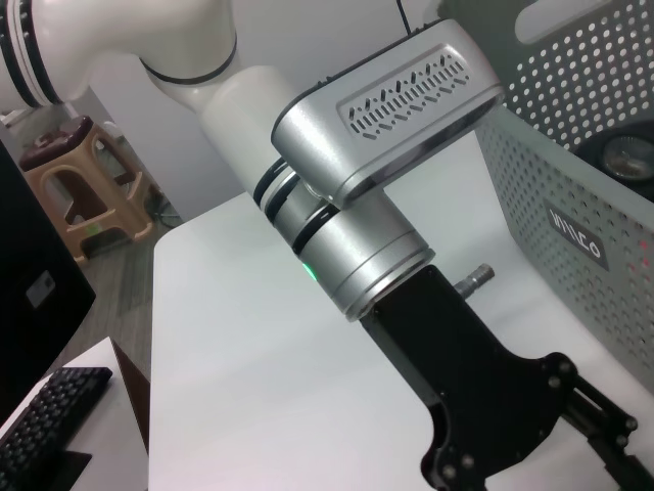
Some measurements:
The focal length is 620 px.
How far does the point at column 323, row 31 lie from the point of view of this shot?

30.4 inches

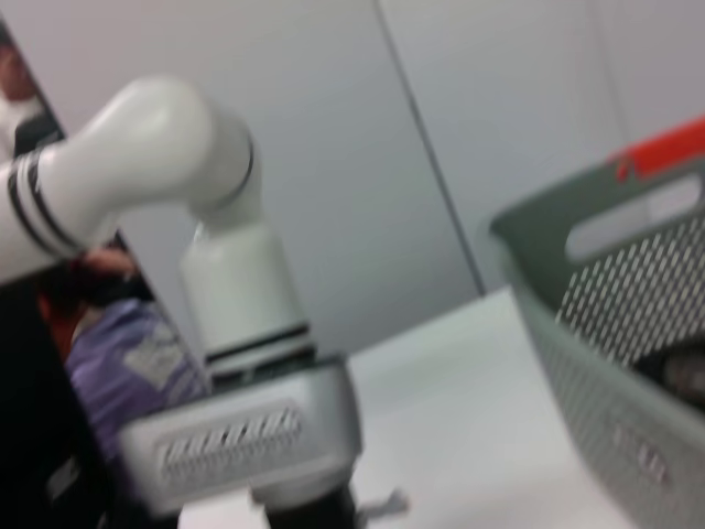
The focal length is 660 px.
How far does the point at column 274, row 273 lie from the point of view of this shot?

14.8 inches

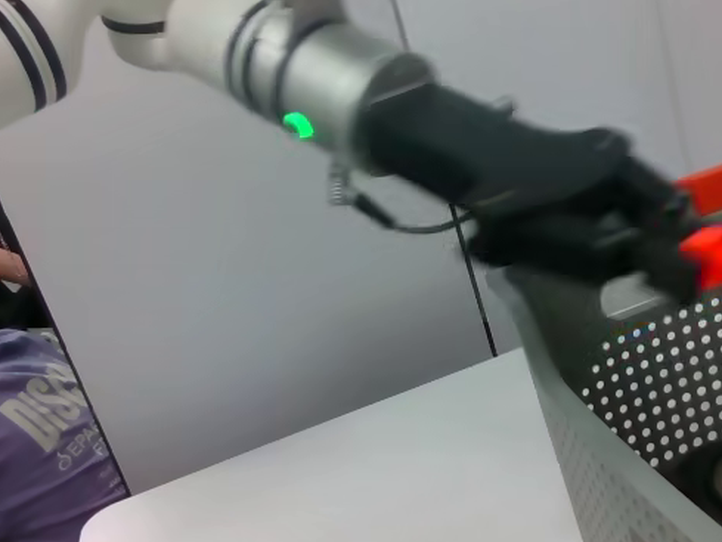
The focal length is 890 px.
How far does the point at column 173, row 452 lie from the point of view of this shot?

35.0 inches

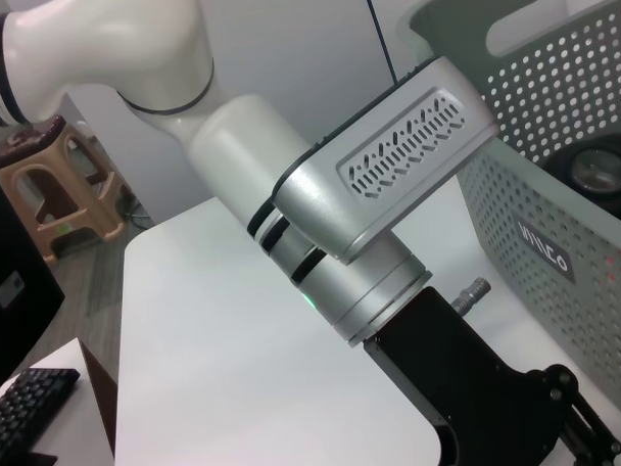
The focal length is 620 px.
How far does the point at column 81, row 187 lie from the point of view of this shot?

94.2 inches

